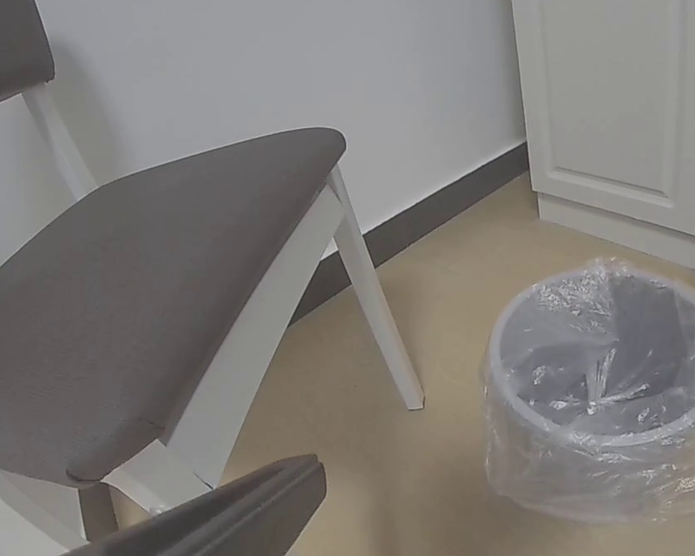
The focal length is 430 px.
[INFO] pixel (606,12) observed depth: 545 millimeters
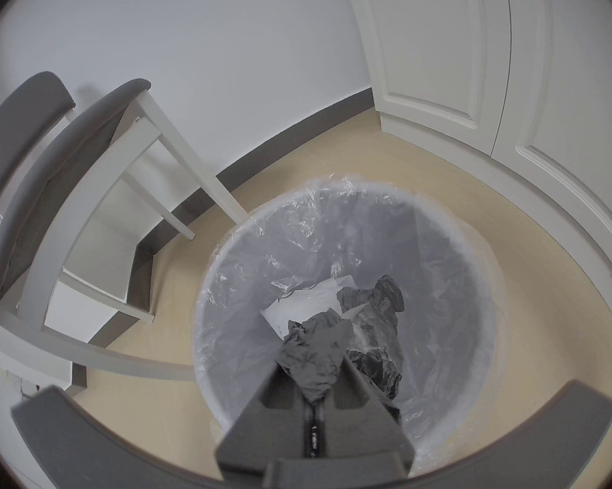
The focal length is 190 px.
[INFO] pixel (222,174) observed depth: 663 millimeters
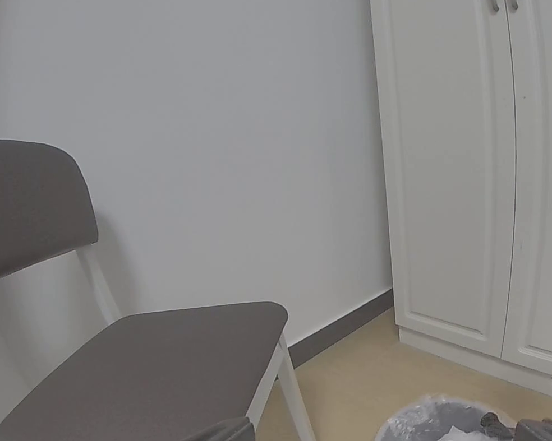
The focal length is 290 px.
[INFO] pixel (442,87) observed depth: 644 millimeters
